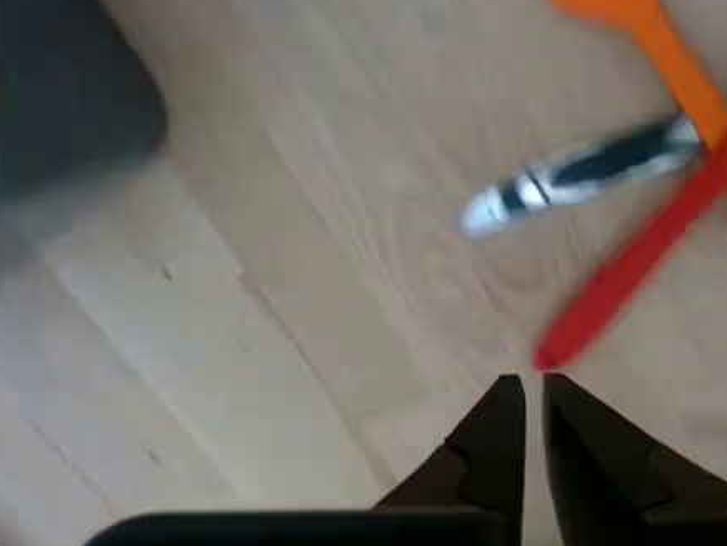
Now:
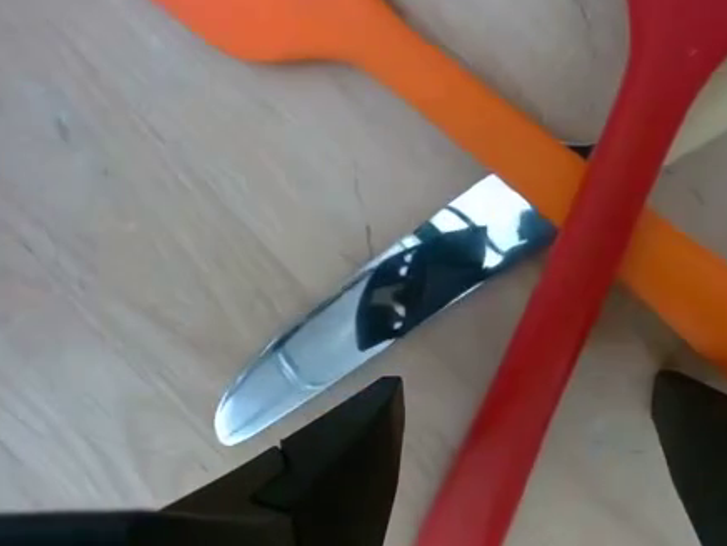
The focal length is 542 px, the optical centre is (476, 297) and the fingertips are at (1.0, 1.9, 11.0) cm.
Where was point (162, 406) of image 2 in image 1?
[428, 201]
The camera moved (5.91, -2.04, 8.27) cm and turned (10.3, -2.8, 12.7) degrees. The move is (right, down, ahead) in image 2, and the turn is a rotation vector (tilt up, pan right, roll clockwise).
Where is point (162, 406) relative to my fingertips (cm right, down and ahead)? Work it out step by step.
In image 1: (428, 201)
Lens distortion: small
Without the rotation = (428, 201) rotated by (-10.3, 2.8, -12.7) degrees = (446, 309)
Disparity in x = 446 − 162 = 284 px
Pixels from centre = 446 − 476 = -30 px
Depth = (focal length × move right − pixels from centre × move ahead) ÷ disparity = (542 × 5.91 − (-30) × 8.27) ÷ 284 = (3203.22 − (-248.1)) ÷ 284 = 3451.32 ÷ 284 = 12.2 cm
Right of the camera = (x − centre x) × depth ÷ focal length = (162 − 476) × 12.2 ÷ 542 = -7.1 cm
Down from the camera = (y − centre y) × depth ÷ focal length = (406 − 297) × 12.2 ÷ 542 = 2.5 cm
From the fingertips = (right, down, depth) − fingertips = (-7.1, 2.5, 12.2) − (1.0, 1.9, 11.0) = (-8.1, 0.6, 1.2) cm
Between the fingers? no
